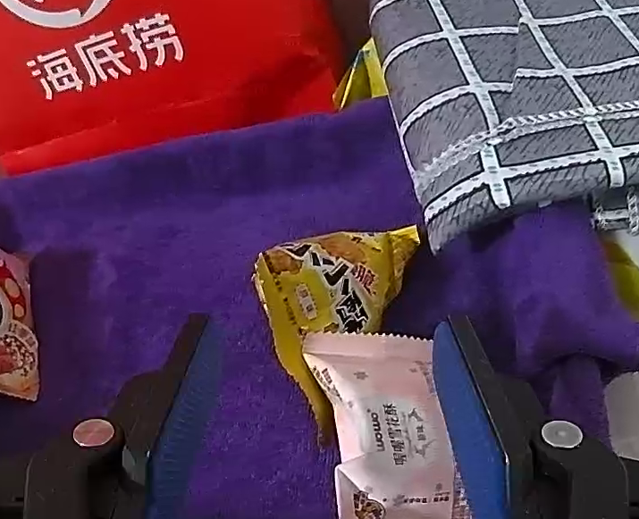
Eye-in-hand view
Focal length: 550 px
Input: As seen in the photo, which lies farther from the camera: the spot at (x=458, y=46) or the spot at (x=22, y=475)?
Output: The spot at (x=458, y=46).
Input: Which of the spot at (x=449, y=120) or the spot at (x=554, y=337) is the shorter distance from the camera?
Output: The spot at (x=554, y=337).
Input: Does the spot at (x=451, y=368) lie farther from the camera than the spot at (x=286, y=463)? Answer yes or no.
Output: No.
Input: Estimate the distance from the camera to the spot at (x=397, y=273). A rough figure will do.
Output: 204 mm.
